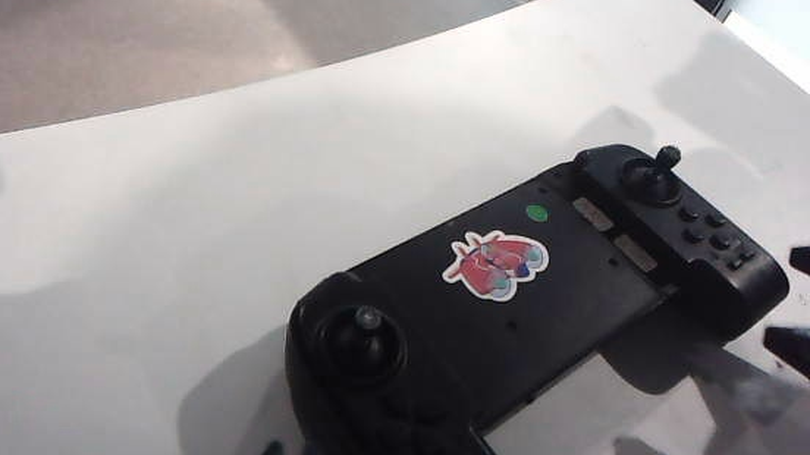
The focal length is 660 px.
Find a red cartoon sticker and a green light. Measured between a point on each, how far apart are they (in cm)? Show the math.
Red cartoon sticker: at (495, 261), depth: about 28.5 cm
Green light: at (537, 213), depth: about 30.7 cm
Offset across the image: about 3.2 cm
Depth offset = 30.7 - 28.5 = 2.2 cm
Distance = sqrt(offset across the image^2 + depth offset^2) = sqrt(3.2^2 + 2.2^2) = 3.9 cm
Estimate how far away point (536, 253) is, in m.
0.292
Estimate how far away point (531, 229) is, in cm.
30.0
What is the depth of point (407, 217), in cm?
32.8
